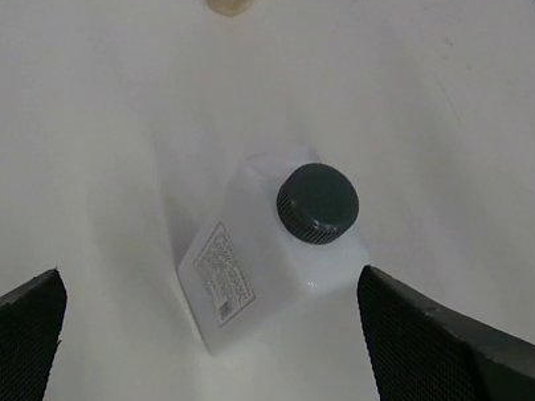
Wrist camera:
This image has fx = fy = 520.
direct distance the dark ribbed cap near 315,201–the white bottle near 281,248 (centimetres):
3
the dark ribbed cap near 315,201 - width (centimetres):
3
